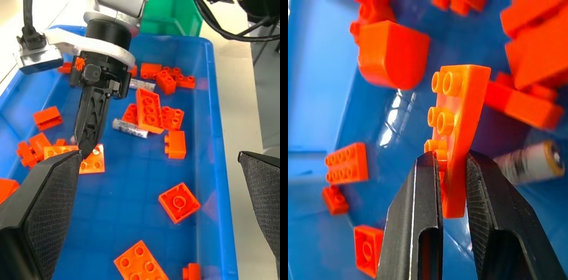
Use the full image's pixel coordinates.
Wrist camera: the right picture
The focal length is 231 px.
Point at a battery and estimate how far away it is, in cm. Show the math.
Location: (529, 161)
Opposite edges: (524, 148), (535, 181)
Size in pixels = sqrt((535 - 524)^2 + (181 - 148)^2) = 35 px
Real size ≈ 1.4 cm
Depth = focal length * real size / size in pixels = 231 * 1.4 / 35 = 9.2 cm
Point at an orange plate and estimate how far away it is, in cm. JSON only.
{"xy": [458, 130], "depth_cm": 8.9}
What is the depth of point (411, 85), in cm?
15.8
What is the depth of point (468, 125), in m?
0.089
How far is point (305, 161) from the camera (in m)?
0.239
